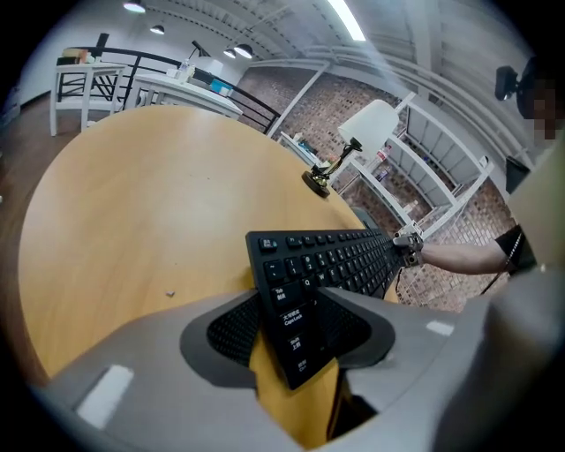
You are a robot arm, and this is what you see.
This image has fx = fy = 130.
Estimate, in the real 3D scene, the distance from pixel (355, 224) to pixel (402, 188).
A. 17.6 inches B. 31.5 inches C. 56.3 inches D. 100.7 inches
C. 56.3 inches
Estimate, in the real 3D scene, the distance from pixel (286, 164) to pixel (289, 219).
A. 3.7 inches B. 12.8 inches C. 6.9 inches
B. 12.8 inches
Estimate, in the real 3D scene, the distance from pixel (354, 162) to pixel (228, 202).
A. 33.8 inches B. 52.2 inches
B. 52.2 inches
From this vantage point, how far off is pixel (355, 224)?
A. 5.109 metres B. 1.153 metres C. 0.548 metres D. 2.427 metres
C. 0.548 metres
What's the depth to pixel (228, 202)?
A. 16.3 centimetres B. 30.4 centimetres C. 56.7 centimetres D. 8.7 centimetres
A. 16.3 centimetres
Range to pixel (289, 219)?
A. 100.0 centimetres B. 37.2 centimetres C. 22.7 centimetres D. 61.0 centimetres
C. 22.7 centimetres
